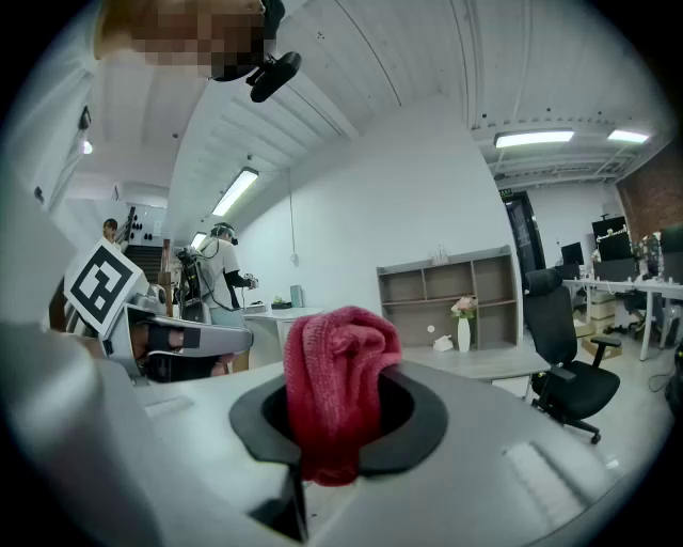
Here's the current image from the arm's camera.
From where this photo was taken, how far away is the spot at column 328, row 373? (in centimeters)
6.6 centimeters or so.
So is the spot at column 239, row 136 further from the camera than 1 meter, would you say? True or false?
True.
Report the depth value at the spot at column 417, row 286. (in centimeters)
111.7 centimeters from the camera.
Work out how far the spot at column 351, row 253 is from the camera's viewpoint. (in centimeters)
I'd estimate 143.0 centimeters.
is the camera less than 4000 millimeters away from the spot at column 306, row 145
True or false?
True.
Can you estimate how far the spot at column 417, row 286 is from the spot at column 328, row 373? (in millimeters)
1195 millimeters or so.
